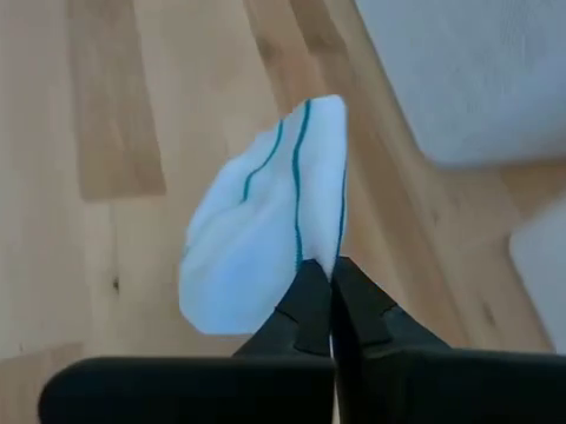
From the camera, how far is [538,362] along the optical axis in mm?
35

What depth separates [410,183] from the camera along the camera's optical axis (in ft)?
0.95

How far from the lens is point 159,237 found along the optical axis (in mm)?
218

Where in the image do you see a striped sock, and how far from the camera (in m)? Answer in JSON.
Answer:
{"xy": [263, 224], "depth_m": 0.129}

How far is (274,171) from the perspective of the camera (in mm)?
143

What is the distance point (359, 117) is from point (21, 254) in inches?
9.67

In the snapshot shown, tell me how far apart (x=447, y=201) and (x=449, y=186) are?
1.5 centimetres

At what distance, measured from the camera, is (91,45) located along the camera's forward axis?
10.36 inches

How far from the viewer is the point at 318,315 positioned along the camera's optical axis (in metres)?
0.07

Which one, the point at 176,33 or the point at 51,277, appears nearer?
the point at 51,277

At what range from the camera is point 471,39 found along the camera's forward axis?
0.775ft

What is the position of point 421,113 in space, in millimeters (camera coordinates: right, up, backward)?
(104, 74, -288)

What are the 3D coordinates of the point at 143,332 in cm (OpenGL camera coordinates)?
(-7.2, -6.2, -19.3)

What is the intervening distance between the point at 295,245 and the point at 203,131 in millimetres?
159

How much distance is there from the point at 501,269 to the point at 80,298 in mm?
277

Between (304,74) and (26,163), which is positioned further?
(304,74)

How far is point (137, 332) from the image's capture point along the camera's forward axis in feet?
0.63
